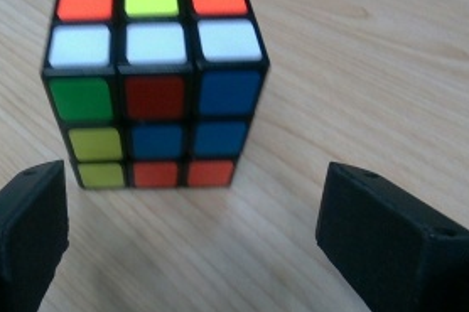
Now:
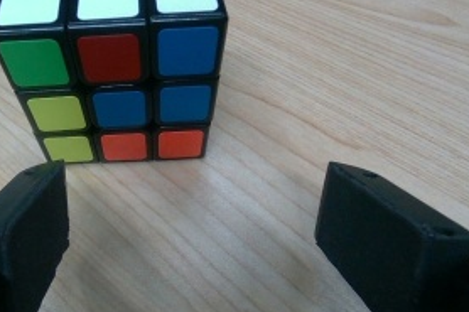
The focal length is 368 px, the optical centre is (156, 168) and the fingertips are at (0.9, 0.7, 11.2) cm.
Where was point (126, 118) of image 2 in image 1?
[162, 150]
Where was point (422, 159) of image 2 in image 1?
[442, 194]
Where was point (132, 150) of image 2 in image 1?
[162, 178]
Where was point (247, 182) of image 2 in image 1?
[269, 210]
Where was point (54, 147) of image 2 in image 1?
[88, 173]
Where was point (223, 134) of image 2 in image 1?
[250, 164]
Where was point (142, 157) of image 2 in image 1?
[171, 185]
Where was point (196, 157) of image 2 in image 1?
[223, 186]
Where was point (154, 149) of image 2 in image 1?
[184, 177]
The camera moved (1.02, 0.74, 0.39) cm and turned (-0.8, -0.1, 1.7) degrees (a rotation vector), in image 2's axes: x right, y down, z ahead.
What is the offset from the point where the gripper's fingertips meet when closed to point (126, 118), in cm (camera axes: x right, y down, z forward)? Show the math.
In image 1: (162, 150)
Lens distortion: small
With the camera's turn undone = (162, 150) rotated by (0.8, 0.1, -1.7) degrees = (162, 145)
Parallax in x = 162 - 126 = 36 px
Pixels from centre = 162 - 156 = 6 px
Depth = (focal length × move right - pixels from centre × move ahead) / parallax = (368 × 1.02 - 6 × 0.39) / 36 = (375.36 - 2.34) / 36 = 373.02 / 36 = 10.4 cm
Right of the camera = (x - centre x) × depth / focal length = (126 - 156) × 10.4 / 368 = -0.8 cm
Down from the camera = (y - centre y) × depth / focal length = (118 - 168) × 10.4 / 368 = -1.4 cm
Offset = (right, down, depth) - fingertips = (-0.8, -1.4, 10.4) - (0.9, 0.7, 11.2) = (-1.7, -2.1, -0.8) cm
If I closed now, would that point be between the fingertips? no
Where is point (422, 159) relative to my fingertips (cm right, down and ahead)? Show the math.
In image 1: (442, 194)
Lens distortion: small
With the camera's turn undone = (442, 194) rotated by (0.8, 0.1, -1.7) degrees = (443, 180)
Parallax in x = 443 - 422 = 21 px
Pixels from centre = 443 - 156 = 287 px
Depth = (focal length × move right - pixels from centre × move ahead) / parallax = (368 × 1.02 - 287 × 0.39) / 21 = (375.36 - 111.93) / 21 = 263.43 / 21 = 12.5 cm
Right of the camera = (x - centre x) × depth / focal length = (422 - 156) × 12.5 / 368 = 9.0 cm
Down from the camera = (y - centre y) × depth / focal length = (159 - 168) × 12.5 / 368 = -0.3 cm
Offset = (right, down, depth) - fingertips = (9.0, -0.3, 12.5) - (0.9, 0.7, 11.2) = (8.1, -1.0, 1.3) cm
If I closed now, would that point be between the fingertips? no
